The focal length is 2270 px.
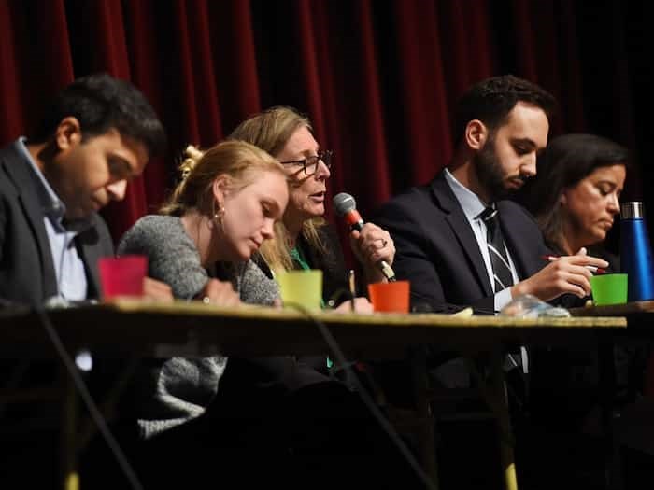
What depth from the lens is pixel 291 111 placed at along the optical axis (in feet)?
21.1

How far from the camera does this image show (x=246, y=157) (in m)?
5.20

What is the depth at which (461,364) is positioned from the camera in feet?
19.5

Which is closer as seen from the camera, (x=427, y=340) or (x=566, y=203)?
(x=427, y=340)

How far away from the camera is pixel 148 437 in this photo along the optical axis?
4613mm

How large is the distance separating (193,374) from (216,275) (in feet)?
1.75

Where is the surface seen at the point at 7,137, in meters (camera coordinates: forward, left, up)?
(6.01, 0.85, 0.28)

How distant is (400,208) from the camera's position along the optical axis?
674cm

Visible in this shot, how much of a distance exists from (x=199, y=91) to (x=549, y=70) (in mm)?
2549

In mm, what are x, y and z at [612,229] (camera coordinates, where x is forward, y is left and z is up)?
(9156, -1152, 64)

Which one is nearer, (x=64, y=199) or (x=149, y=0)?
(x=64, y=199)

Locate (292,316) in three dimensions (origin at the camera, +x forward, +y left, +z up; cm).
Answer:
(334, 5, -11)

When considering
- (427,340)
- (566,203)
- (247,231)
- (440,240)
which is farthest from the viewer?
(566,203)

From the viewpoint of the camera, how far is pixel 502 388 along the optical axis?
15.9 feet

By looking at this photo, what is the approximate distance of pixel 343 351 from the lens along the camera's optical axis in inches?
176

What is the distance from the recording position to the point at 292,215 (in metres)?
6.24

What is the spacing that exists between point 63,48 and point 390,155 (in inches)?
95.0

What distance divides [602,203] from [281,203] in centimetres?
302

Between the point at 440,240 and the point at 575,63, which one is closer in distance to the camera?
the point at 440,240

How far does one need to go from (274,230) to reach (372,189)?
2.10 meters

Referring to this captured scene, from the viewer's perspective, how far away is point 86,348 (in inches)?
145

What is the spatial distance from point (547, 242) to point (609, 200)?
0.39 m

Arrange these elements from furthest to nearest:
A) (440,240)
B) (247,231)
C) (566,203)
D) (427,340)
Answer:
(566,203) > (440,240) > (247,231) > (427,340)
